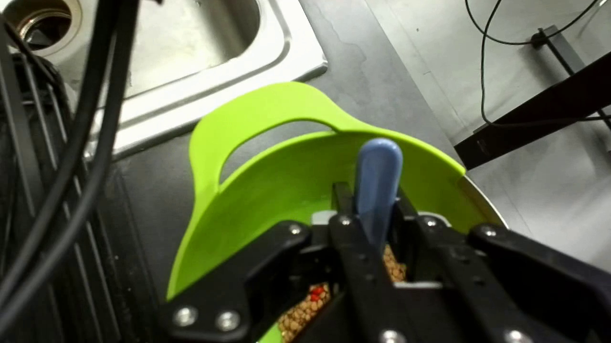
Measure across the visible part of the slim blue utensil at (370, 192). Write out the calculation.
Actual size ≈ 1.7 cm
Endpoints: (355, 191), (396, 195)
Size in the image = sqrt((396 - 355)^2 + (195 - 191)^2) = 41 px
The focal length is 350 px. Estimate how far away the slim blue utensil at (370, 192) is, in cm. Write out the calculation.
Distance from the camera = focal length * actual size / size in the image = 350 * 1.7 / 41 = 14.5 cm
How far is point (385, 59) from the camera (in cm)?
30.9
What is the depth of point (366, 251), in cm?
10.1
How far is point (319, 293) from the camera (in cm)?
24.2
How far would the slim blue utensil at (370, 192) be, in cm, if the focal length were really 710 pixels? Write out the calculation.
Distance from the camera = focal length * actual size / size in the image = 710 * 1.7 / 41 = 29.4 cm
